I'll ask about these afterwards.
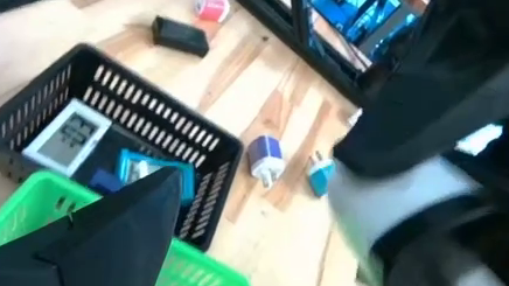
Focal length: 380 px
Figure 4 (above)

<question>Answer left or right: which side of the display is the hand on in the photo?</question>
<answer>right</answer>
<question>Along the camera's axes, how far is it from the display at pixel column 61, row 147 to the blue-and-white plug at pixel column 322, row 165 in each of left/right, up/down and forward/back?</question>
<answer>right by 20.4 cm, then down by 3.0 cm, then forward by 15.9 cm</answer>
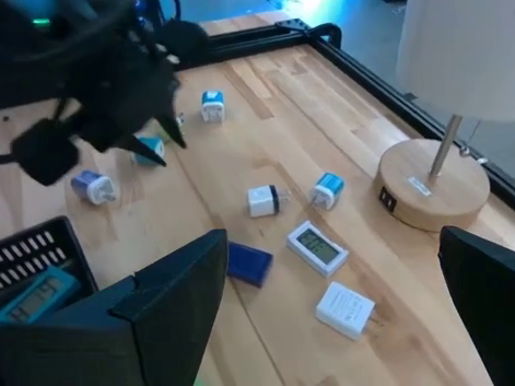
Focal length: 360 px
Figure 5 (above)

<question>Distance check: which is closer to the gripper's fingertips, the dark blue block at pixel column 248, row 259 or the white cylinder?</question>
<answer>the white cylinder</answer>
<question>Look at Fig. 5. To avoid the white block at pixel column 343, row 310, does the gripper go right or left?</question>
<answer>left</answer>
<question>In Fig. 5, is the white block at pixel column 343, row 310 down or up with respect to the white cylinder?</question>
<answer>down</answer>
